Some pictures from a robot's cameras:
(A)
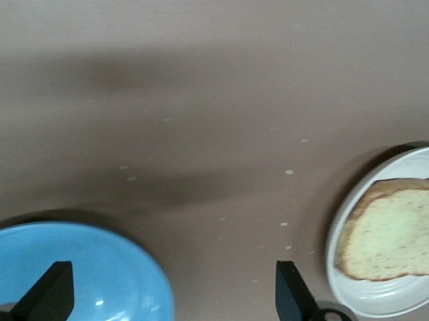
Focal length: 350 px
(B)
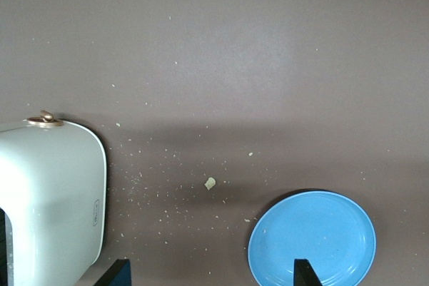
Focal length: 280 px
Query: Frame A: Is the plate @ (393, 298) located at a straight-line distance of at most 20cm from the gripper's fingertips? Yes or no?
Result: no
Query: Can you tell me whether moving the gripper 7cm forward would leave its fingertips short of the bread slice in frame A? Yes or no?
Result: yes
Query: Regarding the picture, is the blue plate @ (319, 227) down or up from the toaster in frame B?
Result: down
